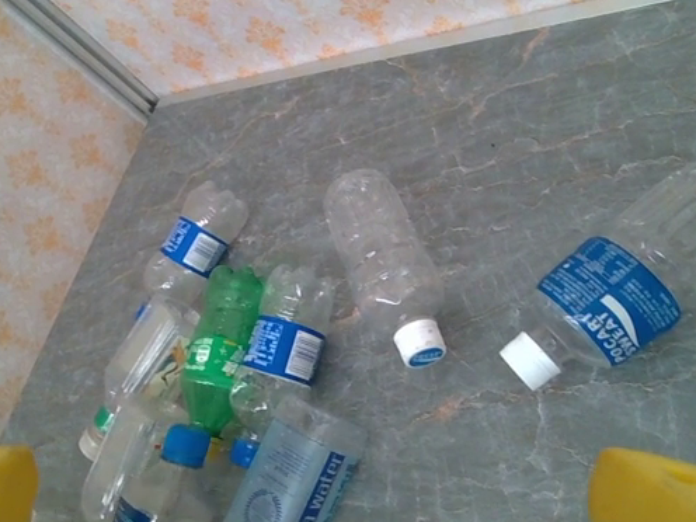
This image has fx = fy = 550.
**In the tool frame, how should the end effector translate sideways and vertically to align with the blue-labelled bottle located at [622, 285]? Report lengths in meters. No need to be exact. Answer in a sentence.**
In the gripper frame, pointing the fingers straight at the blue-labelled bottle located at [622, 285] calls for a shift of 0.16 m right and 0.06 m down.

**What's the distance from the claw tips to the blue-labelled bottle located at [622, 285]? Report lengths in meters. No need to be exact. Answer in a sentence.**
The distance separating the blue-labelled bottle located at [622, 285] from the fingertips is 0.26 m.

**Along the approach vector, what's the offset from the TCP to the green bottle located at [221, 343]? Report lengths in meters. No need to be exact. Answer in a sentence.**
Moving straight along its axis, the tool tip reaches the level of the green bottle located at [221, 343] after 0.30 m.

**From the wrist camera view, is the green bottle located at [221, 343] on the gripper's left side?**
yep

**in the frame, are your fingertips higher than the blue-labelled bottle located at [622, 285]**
Nope.

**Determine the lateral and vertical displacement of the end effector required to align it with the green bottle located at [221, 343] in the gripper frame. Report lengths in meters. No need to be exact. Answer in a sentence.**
The in-plane displacement from the gripper axis to the green bottle located at [221, 343] amounts to 0.07 m left and 0.18 m down.

